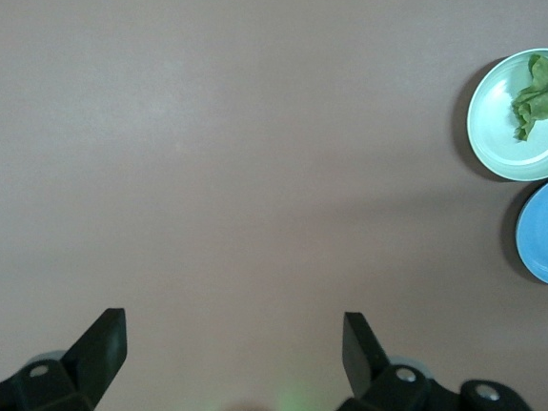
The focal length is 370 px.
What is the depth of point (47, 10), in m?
0.565
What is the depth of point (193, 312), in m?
0.642
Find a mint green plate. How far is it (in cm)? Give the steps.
Location: (532, 159)
Edges: (513, 55), (513, 179)
Size in pixels = 179 − 55 = 124 px
True size ≈ 18.6 cm
Distance from the camera = focal length × true size ÷ size in pixels = 370 × 18.6 ÷ 124 = 55.5 cm
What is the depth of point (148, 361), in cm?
66.0
